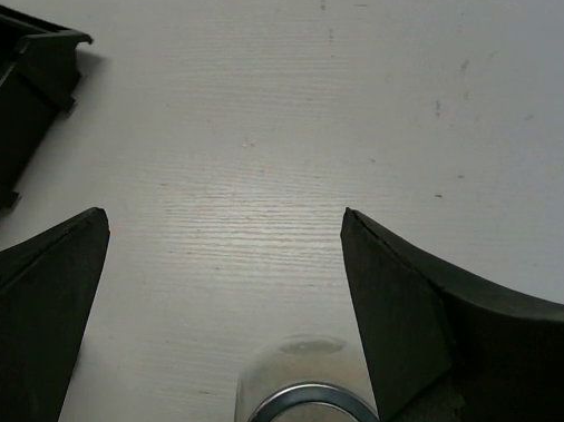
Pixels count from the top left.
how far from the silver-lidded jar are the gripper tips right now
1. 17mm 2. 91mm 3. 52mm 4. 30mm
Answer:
2
